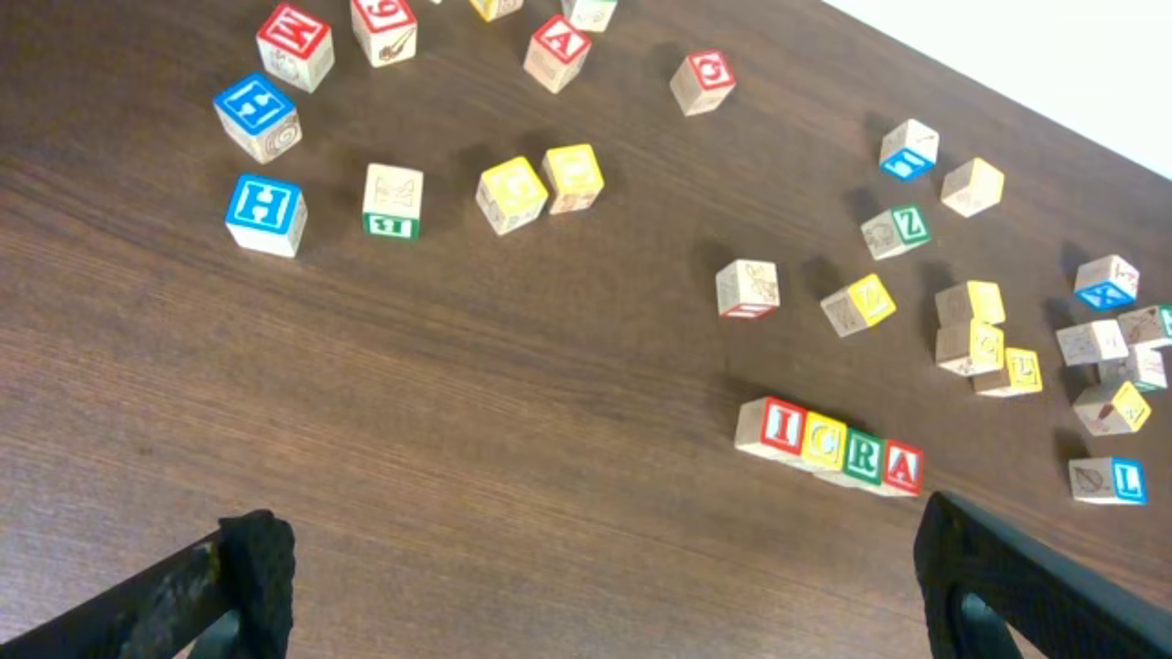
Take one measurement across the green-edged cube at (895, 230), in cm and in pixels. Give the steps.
Actual size ≈ 3.3 cm
Opposite edges: (887, 210), (904, 251)
Apparent size = √((904 - 887)² + (251 - 210)²) = 44 px
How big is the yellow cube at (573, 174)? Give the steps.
Actual size ≈ 4.0 cm
Opposite edges: (568, 146), (579, 209)
Apparent size = √((579 - 568)² + (209 - 146)²) = 64 px
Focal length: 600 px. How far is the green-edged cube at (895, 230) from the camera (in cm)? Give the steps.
Depth = focal length × actual size / apparent size = 600 × 3.3 / 44 = 45.0 cm
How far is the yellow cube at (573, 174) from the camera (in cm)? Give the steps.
Depth = focal length × actual size / apparent size = 600 × 4.0 / 64 = 37.5 cm
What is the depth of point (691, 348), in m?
0.395
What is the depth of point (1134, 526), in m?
0.469
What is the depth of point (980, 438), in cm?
44.7
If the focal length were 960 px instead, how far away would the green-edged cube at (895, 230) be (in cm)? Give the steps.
Depth = focal length × actual size / apparent size = 960 × 3.3 / 44 = 72.0 cm
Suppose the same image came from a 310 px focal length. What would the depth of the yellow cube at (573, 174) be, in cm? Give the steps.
Depth = focal length × actual size / apparent size = 310 × 4.0 / 64 = 19.4 cm
